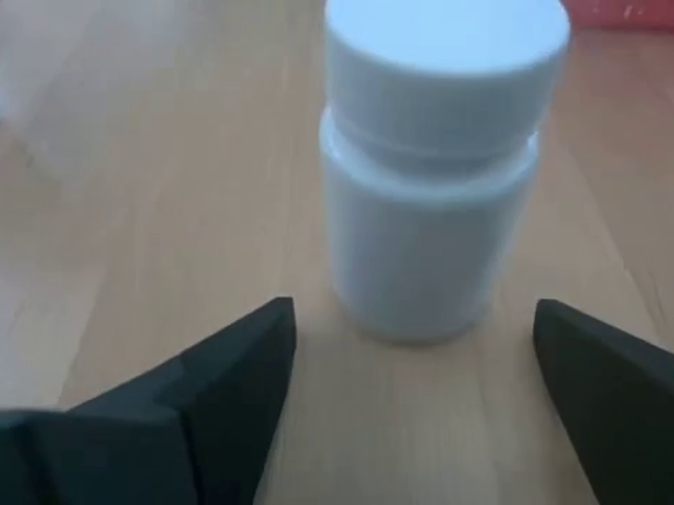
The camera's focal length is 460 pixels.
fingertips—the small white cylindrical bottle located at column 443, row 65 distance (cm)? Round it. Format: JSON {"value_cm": 7}
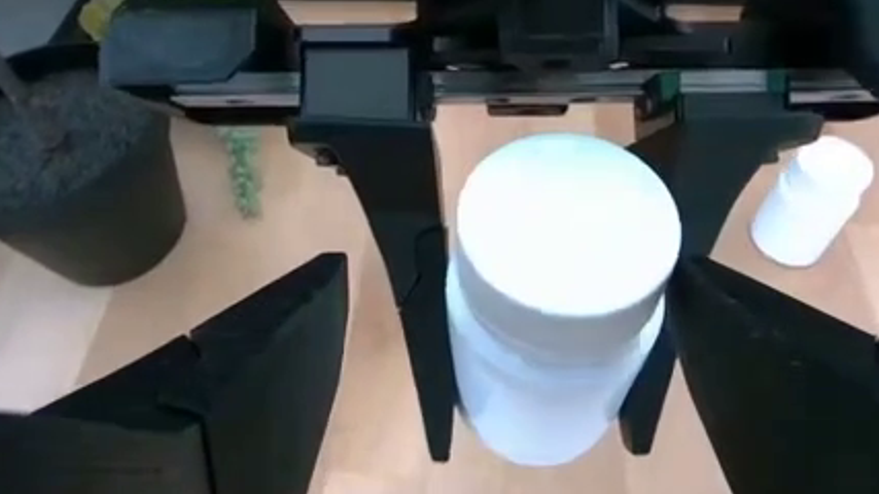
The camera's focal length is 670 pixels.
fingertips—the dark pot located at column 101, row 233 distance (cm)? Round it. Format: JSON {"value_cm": 28}
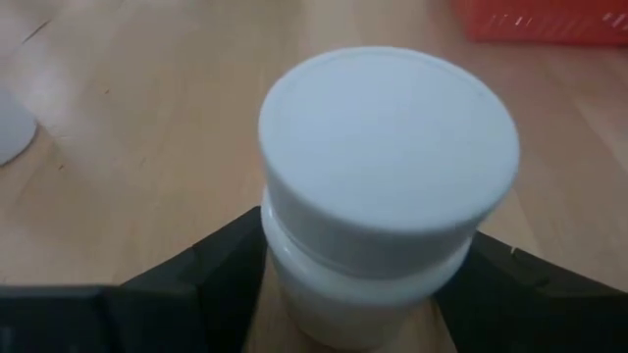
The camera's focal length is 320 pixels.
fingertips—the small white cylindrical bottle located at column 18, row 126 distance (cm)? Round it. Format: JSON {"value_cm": 12}
